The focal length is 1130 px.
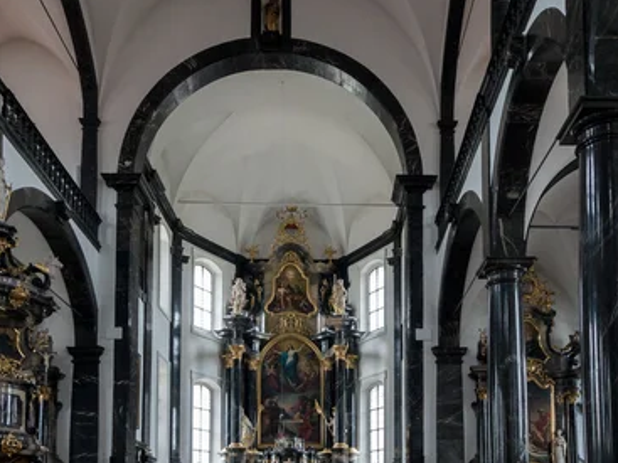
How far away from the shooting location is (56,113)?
61.6ft

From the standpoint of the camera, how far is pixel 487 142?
43.5ft

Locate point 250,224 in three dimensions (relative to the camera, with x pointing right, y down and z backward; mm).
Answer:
(-1506, -171, -28891)

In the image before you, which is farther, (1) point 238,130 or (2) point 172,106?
(1) point 238,130

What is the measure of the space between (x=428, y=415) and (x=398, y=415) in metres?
5.31

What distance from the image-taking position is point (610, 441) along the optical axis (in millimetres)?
7209

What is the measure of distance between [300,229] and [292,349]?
302 cm

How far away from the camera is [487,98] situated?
13211mm

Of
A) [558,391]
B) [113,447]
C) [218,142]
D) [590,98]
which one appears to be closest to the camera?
[590,98]

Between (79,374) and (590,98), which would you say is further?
(79,374)

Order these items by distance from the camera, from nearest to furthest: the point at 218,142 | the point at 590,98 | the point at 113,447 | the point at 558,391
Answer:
the point at 590,98, the point at 113,447, the point at 558,391, the point at 218,142

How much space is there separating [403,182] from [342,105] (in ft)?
19.2

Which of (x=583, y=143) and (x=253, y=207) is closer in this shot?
(x=583, y=143)

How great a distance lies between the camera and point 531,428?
20.3 m

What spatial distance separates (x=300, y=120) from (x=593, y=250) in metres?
18.2

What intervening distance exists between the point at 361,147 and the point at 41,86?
891 centimetres

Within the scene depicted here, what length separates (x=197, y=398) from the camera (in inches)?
1061

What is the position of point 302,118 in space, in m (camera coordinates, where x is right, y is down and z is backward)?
(-0.15, -2.53, -25.36)

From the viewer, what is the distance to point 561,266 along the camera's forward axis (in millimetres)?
21285

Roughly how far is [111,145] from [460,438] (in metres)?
7.30

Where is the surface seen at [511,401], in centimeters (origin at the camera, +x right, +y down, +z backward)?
(227, 191, -1259)

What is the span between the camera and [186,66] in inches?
735

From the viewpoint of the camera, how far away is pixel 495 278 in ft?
42.1
